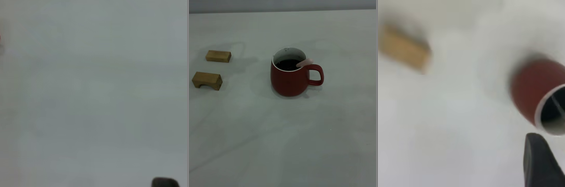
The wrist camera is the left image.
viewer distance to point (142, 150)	50 cm
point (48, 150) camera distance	50 cm
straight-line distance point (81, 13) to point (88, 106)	16 cm
